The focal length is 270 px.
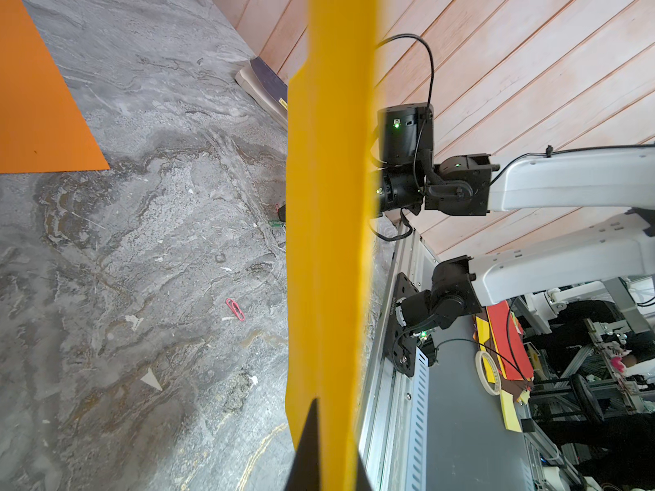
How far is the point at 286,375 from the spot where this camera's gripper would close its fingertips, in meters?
0.228

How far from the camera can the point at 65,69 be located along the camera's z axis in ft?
0.947

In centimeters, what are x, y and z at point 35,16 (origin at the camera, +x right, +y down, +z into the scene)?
(-30.6, -22.5, 29.2)

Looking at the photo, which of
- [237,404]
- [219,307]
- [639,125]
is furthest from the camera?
[639,125]

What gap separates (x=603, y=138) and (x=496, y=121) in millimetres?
193

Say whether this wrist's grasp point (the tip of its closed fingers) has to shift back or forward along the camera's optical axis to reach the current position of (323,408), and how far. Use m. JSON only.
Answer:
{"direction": "back", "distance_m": 0.019}

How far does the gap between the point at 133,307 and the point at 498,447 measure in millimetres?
670

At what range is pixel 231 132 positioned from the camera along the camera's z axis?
0.417 meters

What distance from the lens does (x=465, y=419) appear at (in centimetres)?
50.4

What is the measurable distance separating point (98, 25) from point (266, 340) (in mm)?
413

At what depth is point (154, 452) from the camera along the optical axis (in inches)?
7.99

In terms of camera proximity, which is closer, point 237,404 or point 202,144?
point 237,404

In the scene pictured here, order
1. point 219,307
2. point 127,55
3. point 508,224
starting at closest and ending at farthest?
point 219,307 → point 127,55 → point 508,224

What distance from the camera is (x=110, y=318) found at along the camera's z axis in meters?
0.221

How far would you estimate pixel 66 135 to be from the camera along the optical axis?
0.261 m

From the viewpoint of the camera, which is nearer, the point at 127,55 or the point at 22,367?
the point at 22,367

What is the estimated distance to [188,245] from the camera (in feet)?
0.964

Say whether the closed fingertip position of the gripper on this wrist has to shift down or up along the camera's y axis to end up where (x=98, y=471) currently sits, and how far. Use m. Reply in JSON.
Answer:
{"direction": "down", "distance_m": 0.089}

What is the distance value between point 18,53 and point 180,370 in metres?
0.322

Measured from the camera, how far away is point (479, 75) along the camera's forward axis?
0.551 meters

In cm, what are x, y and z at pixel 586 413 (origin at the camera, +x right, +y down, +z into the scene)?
(170.4, 103.4, 179.4)

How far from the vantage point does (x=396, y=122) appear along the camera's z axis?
0.336 m

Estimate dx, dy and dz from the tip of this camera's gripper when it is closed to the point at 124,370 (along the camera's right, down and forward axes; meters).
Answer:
(-0.159, 0.039, 0.118)

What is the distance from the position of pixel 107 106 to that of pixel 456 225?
0.711 m

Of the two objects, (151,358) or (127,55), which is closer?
(151,358)

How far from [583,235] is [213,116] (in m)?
0.529

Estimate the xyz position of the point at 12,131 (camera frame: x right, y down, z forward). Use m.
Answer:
(-0.266, -0.090, 0.233)
